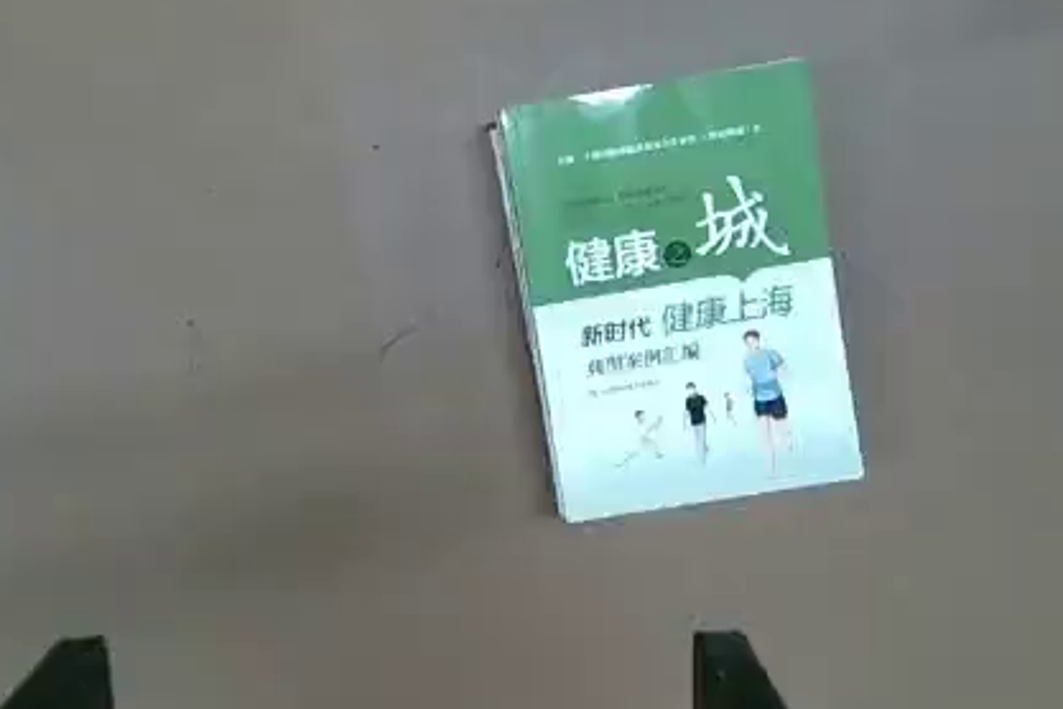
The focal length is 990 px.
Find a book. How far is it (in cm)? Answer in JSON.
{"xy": [669, 225], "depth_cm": 55.5}
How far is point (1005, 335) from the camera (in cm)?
60.4
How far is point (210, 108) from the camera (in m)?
0.59
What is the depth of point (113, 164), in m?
0.59
